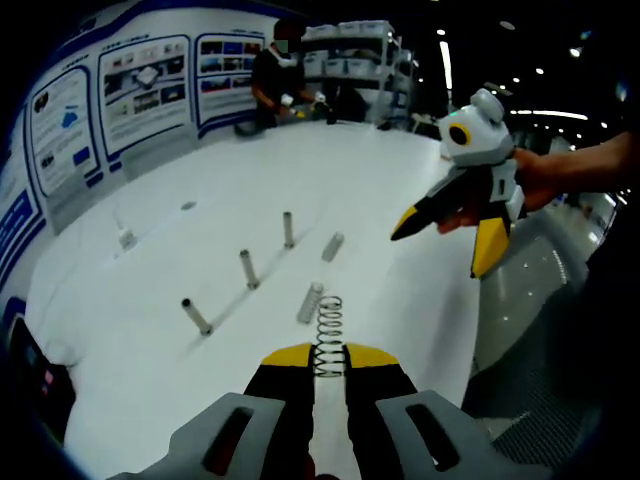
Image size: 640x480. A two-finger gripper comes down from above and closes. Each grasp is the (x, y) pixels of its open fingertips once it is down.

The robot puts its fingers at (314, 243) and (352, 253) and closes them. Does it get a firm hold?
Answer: Yes

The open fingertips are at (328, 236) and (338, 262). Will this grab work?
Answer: No

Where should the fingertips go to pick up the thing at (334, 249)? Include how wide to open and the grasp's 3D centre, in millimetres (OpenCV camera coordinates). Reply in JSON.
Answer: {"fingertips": [[323, 245], [344, 249]], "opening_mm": 33, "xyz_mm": [15, 4, 323]}

